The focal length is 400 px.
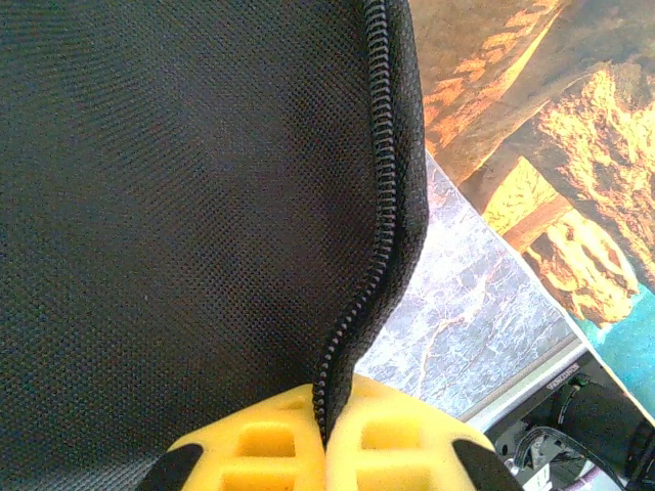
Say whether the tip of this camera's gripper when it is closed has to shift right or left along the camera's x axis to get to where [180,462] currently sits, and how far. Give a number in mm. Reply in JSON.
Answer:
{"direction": "left", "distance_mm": 22}

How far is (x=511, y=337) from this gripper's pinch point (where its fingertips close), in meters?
0.273

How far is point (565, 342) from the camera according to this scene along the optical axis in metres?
0.358

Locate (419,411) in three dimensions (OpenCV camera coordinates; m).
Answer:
(0.017, 0.030, 0.072)

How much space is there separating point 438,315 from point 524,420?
15.7 cm

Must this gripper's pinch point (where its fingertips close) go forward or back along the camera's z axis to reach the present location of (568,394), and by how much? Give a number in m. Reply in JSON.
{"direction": "forward", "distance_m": 0.257}

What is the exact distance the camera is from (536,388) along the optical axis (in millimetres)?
346

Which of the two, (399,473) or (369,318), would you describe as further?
(369,318)

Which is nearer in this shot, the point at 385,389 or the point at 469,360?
the point at 385,389

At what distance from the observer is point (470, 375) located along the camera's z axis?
30.2cm

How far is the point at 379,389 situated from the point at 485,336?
9.85 inches

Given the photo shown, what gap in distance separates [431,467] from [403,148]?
0.056 metres

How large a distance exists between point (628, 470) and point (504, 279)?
0.166 metres

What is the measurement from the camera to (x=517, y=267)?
1.011ft

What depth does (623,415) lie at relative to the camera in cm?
31.6

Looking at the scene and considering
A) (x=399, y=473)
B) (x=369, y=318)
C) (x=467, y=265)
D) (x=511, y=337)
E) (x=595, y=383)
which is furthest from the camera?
(x=595, y=383)

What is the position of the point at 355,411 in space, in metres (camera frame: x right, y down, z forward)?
(0.006, 0.030, 0.073)

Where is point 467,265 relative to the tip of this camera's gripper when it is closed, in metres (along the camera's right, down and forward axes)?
(0.100, -0.021, 0.187)

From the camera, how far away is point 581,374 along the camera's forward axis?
36.8 centimetres

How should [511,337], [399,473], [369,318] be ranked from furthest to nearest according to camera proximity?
[511,337] > [369,318] > [399,473]

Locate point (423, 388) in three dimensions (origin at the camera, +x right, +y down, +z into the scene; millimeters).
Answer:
(70, 99, 279)

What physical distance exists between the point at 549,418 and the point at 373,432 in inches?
14.46

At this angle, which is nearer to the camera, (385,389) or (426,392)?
(385,389)

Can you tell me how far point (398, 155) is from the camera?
0.080 meters

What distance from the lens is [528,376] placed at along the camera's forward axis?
339 millimetres

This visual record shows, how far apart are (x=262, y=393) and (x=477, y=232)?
221mm

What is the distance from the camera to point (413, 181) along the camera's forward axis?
0.082 metres
